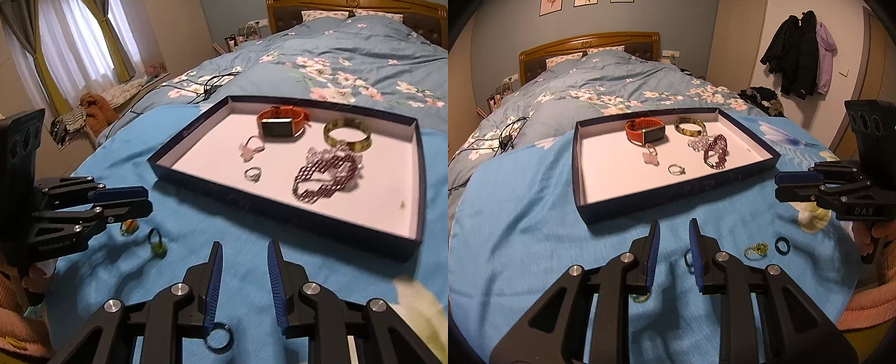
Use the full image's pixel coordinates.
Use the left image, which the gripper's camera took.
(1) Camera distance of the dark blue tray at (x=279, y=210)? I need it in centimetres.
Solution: 17.2
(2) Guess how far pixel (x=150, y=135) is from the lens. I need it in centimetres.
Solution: 40.4
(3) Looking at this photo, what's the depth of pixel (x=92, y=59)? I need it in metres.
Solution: 1.892
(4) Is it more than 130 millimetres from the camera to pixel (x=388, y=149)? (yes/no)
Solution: yes
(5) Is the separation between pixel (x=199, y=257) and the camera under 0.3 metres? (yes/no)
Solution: yes
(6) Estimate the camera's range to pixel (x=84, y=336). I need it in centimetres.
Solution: 4.8
